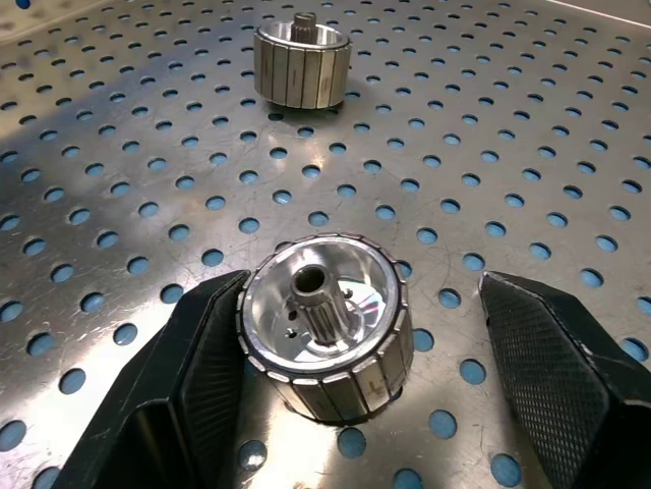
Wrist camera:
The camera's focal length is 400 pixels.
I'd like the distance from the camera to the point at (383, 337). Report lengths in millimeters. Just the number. 76
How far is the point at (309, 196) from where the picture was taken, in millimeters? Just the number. 132
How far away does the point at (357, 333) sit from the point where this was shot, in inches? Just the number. 3.1
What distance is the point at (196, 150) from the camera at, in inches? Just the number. 5.8
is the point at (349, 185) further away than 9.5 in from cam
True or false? False
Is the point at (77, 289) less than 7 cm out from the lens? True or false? False
